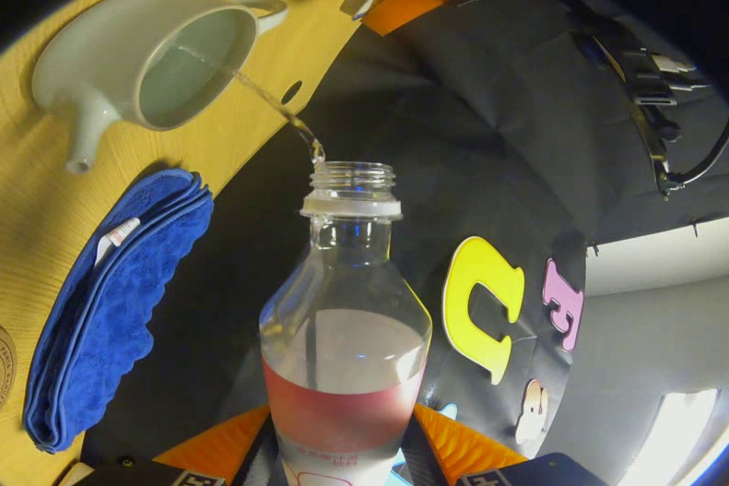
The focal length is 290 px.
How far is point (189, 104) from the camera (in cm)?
8.7
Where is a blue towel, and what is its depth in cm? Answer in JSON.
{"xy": [93, 339], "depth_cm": 17.2}
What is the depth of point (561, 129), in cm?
50.7
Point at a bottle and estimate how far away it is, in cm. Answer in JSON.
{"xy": [343, 316], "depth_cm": 8.0}
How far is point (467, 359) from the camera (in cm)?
55.8
